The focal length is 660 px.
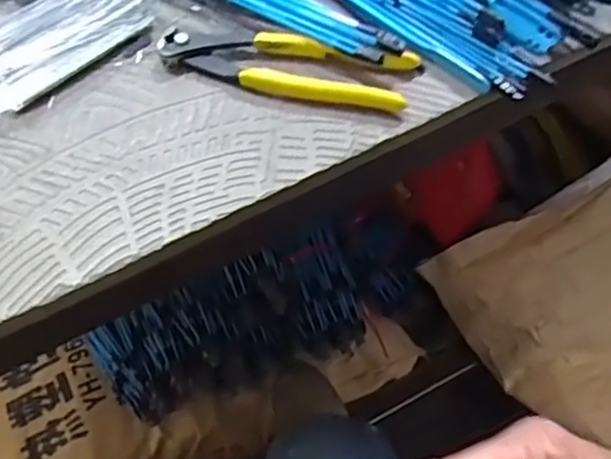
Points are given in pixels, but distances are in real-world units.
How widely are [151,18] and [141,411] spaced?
0.561m

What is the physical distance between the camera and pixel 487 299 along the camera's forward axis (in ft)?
2.820

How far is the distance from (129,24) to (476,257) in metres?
0.550

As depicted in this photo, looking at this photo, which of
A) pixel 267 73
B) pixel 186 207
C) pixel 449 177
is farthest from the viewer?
pixel 449 177

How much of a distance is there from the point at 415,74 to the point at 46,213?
9.51 inches

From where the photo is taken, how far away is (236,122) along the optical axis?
407 mm

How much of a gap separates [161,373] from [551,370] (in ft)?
1.654

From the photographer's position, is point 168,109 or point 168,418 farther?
point 168,418

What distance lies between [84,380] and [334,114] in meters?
0.648

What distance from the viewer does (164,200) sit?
14.85 inches

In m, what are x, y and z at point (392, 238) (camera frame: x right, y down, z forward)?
(0.124, 0.013, 0.936)

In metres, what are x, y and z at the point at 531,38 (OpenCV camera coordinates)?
(0.140, -0.118, 0.407)

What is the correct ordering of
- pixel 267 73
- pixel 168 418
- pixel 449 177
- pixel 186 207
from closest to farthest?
pixel 186 207
pixel 267 73
pixel 449 177
pixel 168 418

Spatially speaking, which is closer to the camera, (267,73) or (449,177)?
(267,73)

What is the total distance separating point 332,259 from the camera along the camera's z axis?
0.911 meters

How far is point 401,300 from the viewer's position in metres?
0.945

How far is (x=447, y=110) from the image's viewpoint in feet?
1.324

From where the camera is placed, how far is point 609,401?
2.807 feet

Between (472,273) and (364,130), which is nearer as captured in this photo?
(364,130)

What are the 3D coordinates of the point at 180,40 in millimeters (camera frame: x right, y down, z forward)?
(-83, -124, 431)

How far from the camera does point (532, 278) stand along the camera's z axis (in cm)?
84.0

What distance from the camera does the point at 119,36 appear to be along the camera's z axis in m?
0.454

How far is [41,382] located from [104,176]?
0.613 m
